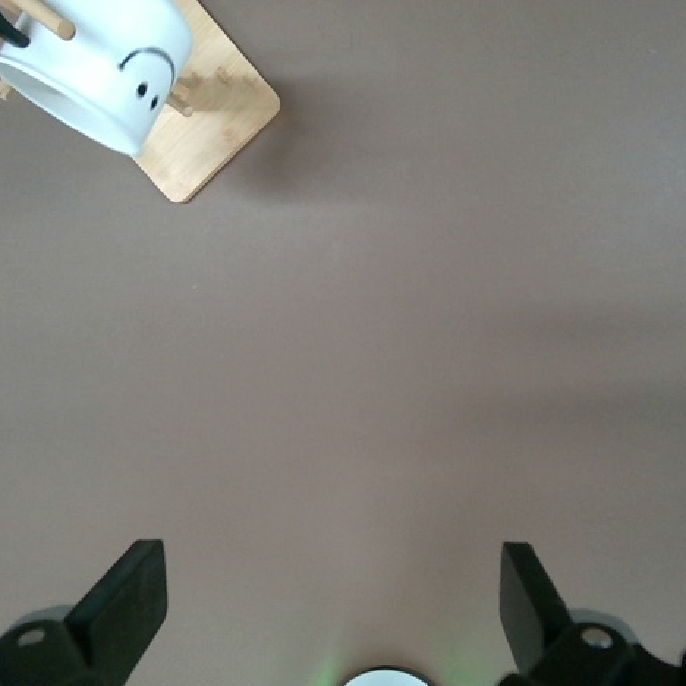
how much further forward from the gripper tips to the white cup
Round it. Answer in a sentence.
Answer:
It's 18cm.
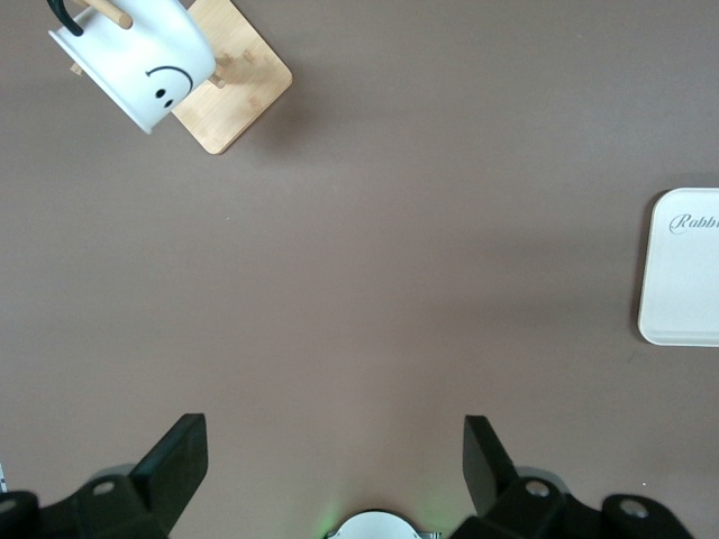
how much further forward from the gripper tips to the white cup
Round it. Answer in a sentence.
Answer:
It's 19cm.
